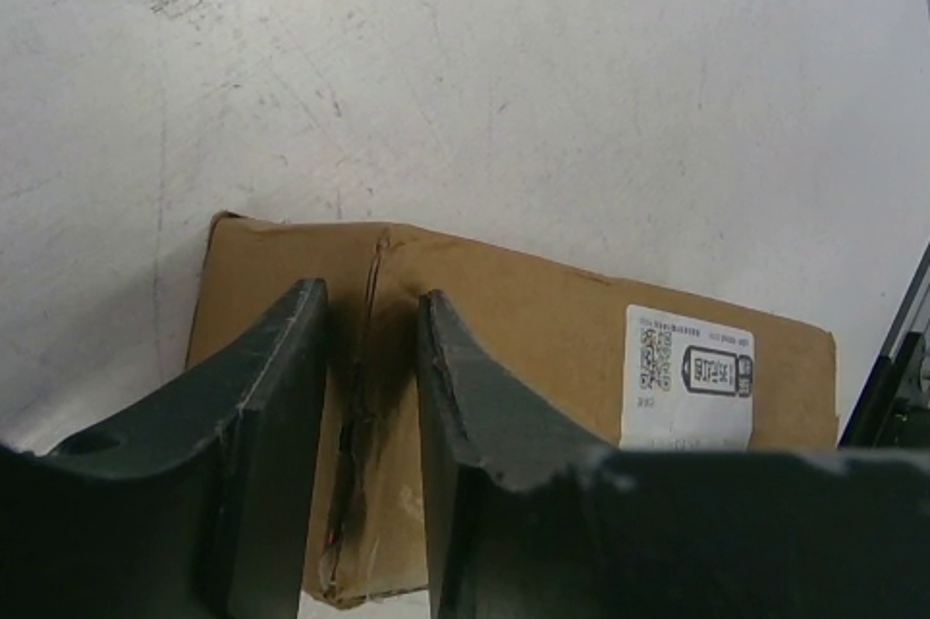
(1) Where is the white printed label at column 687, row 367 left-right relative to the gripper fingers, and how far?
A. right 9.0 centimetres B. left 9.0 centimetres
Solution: A. right 9.0 centimetres
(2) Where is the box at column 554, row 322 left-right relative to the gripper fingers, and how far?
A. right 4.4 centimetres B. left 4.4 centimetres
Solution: A. right 4.4 centimetres
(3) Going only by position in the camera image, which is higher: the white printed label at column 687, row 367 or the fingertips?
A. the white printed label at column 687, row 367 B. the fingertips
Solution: B. the fingertips
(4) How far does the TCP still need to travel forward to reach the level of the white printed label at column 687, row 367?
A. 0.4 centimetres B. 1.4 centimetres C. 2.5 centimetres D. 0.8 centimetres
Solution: C. 2.5 centimetres
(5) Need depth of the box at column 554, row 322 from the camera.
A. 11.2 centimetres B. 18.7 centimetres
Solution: B. 18.7 centimetres
